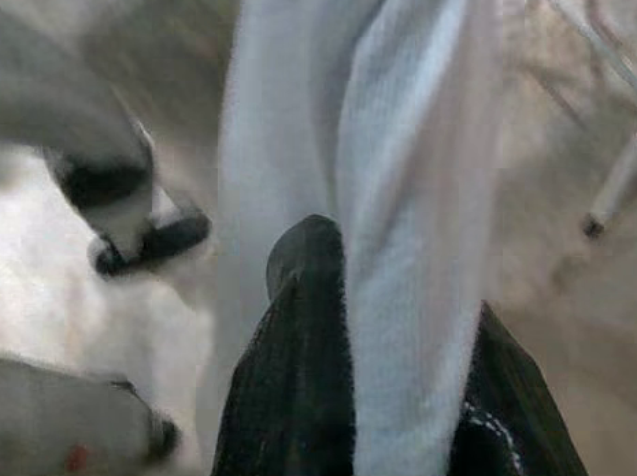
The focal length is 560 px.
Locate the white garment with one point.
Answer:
(403,316)

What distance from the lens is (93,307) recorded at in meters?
0.820

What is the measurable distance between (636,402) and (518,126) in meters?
0.510

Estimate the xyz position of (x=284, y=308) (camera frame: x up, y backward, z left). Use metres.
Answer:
(-0.009, -0.067, 0.004)

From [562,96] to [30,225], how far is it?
96.9cm

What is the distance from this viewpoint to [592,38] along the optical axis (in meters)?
0.957

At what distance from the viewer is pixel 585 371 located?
2.910 ft

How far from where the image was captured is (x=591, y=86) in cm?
107.4

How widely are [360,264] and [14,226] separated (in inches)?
36.48

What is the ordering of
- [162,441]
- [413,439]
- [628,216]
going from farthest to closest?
[628,216]
[162,441]
[413,439]

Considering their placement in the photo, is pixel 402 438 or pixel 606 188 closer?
pixel 402 438

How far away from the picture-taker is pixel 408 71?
0.195 ft

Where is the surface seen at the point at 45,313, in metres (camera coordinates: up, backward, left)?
(-0.111, -0.811, 0.396)

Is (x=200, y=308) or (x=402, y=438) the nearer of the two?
(x=402, y=438)

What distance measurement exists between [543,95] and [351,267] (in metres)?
1.113

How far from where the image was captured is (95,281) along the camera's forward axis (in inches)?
32.84

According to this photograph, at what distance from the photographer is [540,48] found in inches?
43.14

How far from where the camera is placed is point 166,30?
3.322 ft
